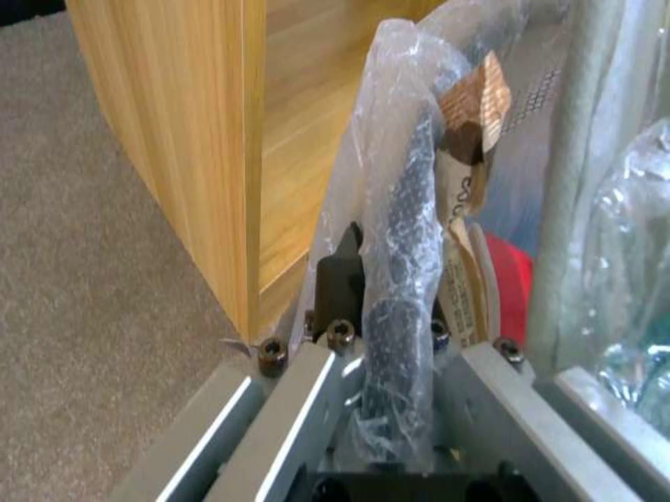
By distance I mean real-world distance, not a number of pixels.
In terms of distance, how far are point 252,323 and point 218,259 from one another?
65 mm

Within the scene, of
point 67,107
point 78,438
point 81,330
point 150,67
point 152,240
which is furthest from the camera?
point 67,107

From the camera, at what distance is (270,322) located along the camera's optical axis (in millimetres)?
418

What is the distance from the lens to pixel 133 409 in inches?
14.38

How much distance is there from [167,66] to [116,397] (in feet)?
0.887

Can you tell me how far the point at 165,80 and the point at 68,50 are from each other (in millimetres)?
468

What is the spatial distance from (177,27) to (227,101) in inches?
2.17

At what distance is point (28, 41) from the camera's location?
1.885 ft

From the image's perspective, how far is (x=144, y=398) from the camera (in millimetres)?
372

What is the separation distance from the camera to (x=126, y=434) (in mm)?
354

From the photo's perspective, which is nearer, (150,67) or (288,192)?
(150,67)

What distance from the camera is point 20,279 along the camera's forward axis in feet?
1.334

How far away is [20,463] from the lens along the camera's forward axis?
1.079 ft

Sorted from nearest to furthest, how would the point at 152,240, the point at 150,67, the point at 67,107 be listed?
the point at 150,67 → the point at 152,240 → the point at 67,107

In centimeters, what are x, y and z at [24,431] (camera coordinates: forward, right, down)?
(34.0, -31.2, 13.6)

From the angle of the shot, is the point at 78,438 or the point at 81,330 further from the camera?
the point at 81,330

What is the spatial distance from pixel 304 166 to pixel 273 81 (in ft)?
0.429

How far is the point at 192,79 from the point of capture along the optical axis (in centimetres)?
24.4

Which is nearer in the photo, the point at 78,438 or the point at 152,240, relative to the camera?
the point at 78,438

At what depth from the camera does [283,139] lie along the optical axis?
0.451 metres

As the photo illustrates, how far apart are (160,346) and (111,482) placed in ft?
0.365

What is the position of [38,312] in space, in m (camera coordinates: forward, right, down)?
(0.395, -0.345, 0.053)

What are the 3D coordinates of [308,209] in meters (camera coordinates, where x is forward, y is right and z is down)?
(0.408, -0.030, -0.038)
